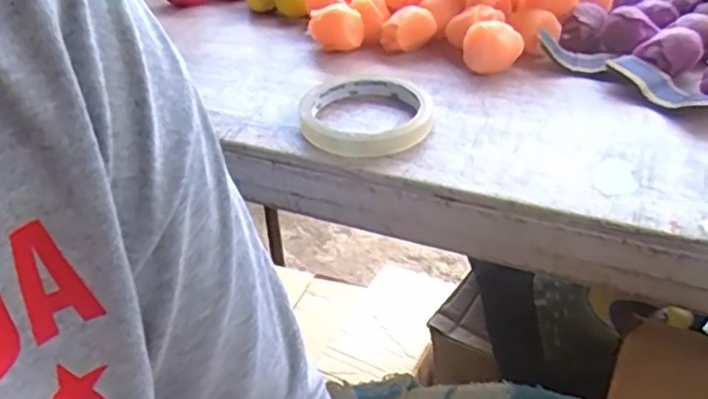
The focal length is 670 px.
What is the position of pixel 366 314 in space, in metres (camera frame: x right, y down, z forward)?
(0.019, 0.174, 1.012)

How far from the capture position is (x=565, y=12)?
0.535 meters

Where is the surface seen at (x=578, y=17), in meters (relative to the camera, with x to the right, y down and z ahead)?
(0.181, -0.147, 0.540)

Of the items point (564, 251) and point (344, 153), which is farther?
point (344, 153)

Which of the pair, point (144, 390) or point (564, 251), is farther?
point (564, 251)

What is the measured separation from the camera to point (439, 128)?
44.8cm

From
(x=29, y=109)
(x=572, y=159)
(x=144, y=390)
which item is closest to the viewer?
(x=29, y=109)

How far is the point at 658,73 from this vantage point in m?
0.478

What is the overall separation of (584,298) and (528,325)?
6.7 cm

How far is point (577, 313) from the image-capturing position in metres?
0.652

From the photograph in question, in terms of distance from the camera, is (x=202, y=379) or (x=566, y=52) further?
(x=566, y=52)

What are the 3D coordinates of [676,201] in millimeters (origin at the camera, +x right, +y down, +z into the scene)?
(182, 1, 378)

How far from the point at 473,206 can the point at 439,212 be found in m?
0.022

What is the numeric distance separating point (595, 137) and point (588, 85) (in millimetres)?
84

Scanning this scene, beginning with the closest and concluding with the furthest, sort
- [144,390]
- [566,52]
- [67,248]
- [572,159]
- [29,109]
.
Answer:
[29,109], [67,248], [144,390], [572,159], [566,52]

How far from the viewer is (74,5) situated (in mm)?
206

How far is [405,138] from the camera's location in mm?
428

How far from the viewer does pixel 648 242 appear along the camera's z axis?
36.2 cm

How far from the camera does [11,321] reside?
8.36 inches

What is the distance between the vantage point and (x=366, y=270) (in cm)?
143.6

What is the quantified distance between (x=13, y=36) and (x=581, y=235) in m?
0.297

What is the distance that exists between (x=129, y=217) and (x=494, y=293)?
543mm

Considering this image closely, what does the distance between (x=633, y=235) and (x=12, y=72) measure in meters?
0.309
